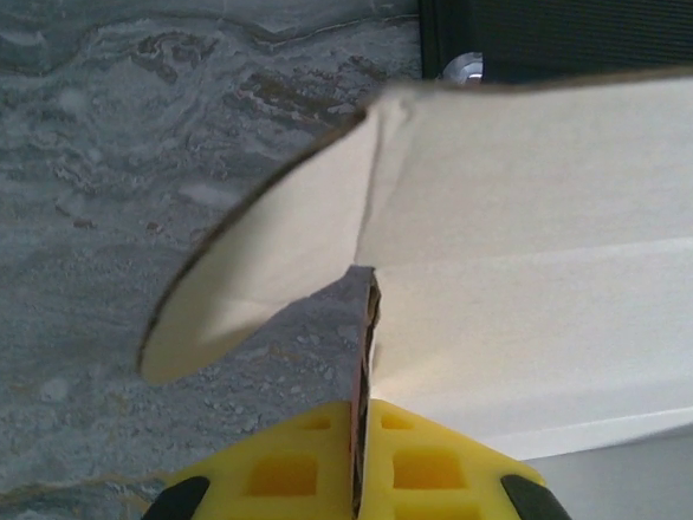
<question>The point at (23, 331) closer than 11 cm to the lens? Write 1 for yes and 0 for no.</question>
<answer>0</answer>
<question>I want to know how far the point at (614, 14) is from the camera. In cm, please.</question>
<answer>24.2 cm</answer>
<question>Is the point at (220, 368) less than 30 cm from the camera? Write 1 for yes and 0 for no.</question>
<answer>1</answer>
<question>Of the point at (401, 482) and the point at (0, 23), which lies nearer to the camera?</question>
<answer>the point at (401, 482)</answer>
<question>In this photo, does the point at (5, 123) lie less than 50 cm from the point the shot was taken from? Write 1 for yes and 0 for no.</question>
<answer>1</answer>
